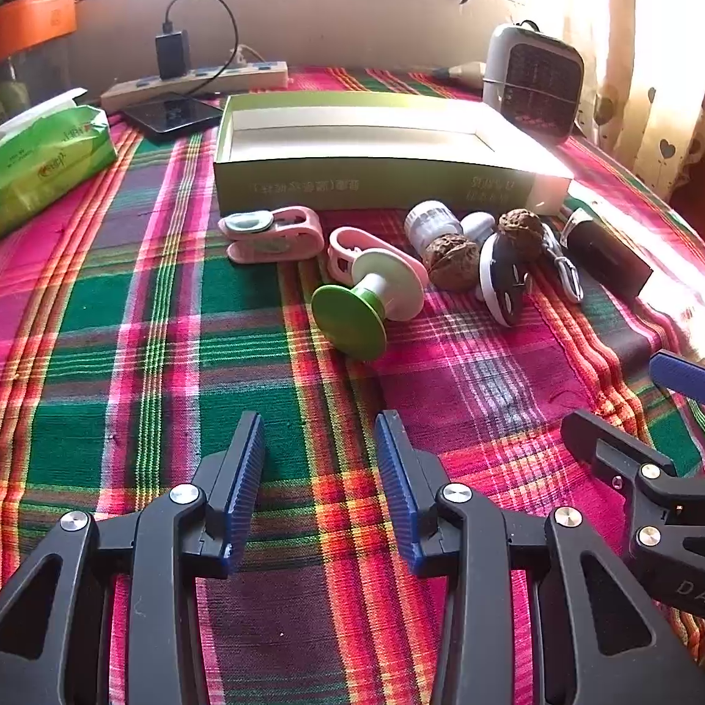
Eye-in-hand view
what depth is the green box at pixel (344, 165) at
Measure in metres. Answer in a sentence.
Measured from the camera, the green box at pixel (344, 165) is 0.192 m away.

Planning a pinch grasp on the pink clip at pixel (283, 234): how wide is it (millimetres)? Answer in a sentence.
The pink clip at pixel (283, 234) has a width of 25 mm.

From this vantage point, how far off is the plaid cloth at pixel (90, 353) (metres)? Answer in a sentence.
The distance from the camera to the plaid cloth at pixel (90, 353) is 0.146 m.

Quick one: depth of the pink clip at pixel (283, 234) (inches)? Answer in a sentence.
From the lens, the pink clip at pixel (283, 234) is about 6.8 in away.

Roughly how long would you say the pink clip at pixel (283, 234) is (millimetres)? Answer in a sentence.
The span of the pink clip at pixel (283, 234) along its longest direction is 43 mm.

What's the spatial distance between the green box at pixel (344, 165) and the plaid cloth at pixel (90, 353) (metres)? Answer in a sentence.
Between the green box at pixel (344, 165) and the plaid cloth at pixel (90, 353), the distance is 0.160 m.

